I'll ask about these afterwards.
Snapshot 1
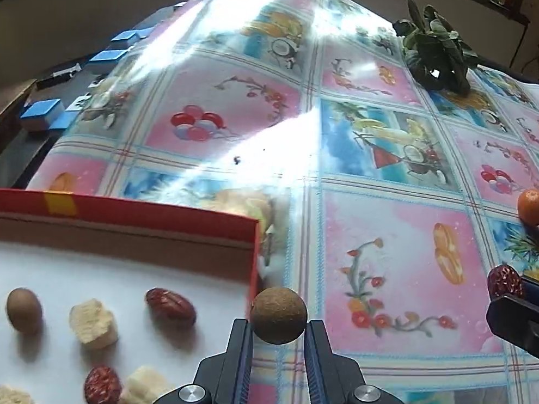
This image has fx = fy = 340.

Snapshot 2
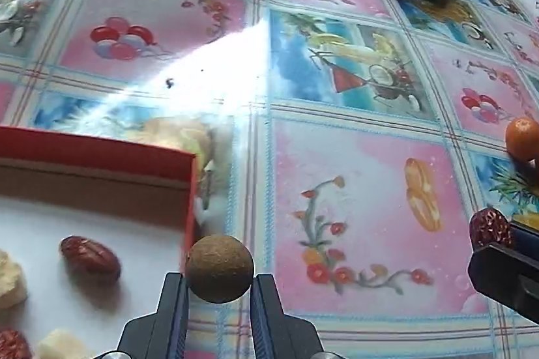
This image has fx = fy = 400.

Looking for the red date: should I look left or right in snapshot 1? Left
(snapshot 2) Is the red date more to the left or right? Left
